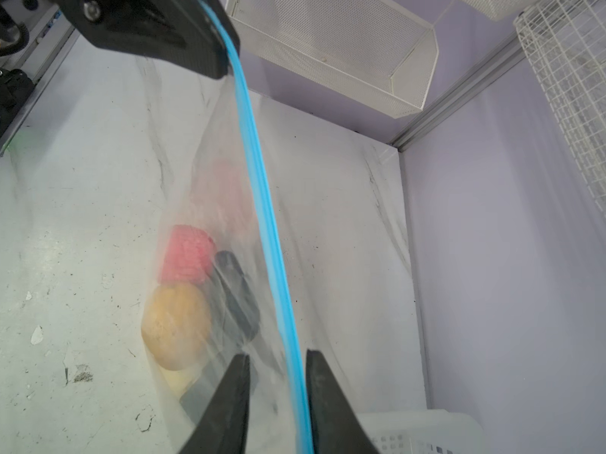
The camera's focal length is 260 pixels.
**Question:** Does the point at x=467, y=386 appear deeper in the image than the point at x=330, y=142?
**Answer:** no

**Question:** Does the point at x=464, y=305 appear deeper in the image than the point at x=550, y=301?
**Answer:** yes

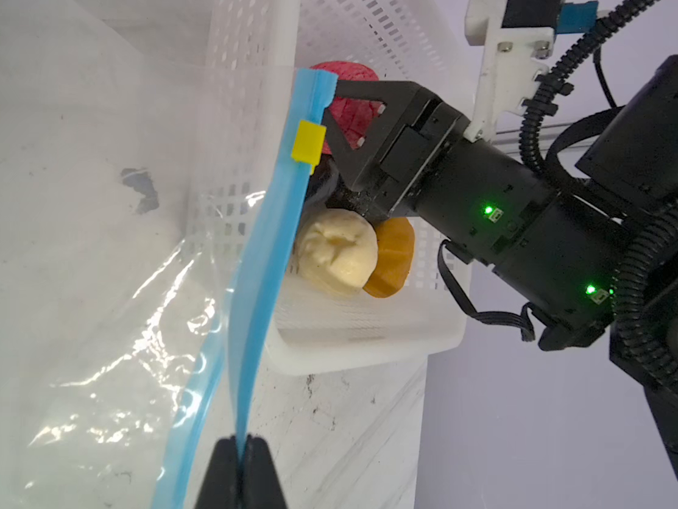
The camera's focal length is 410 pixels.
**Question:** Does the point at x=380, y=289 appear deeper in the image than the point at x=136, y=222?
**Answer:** yes

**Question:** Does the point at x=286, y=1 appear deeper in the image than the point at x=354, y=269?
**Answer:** no

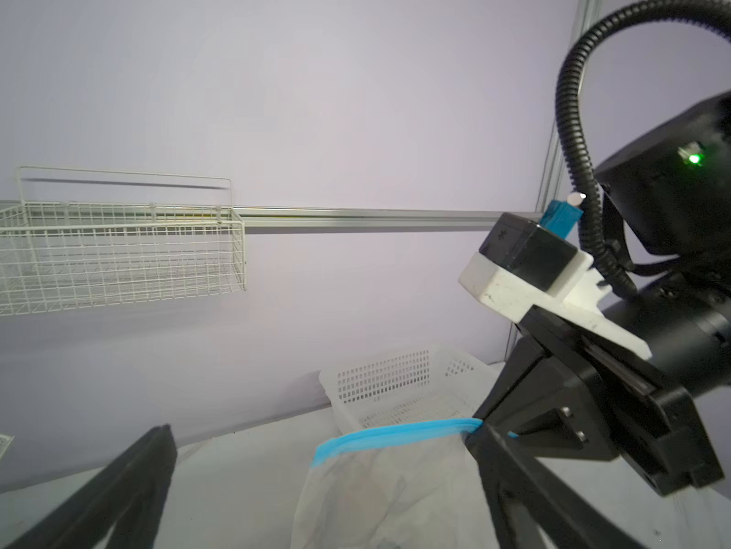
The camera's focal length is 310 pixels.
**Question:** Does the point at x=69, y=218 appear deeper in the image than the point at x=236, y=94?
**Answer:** no

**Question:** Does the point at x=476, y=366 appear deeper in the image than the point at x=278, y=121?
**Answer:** yes

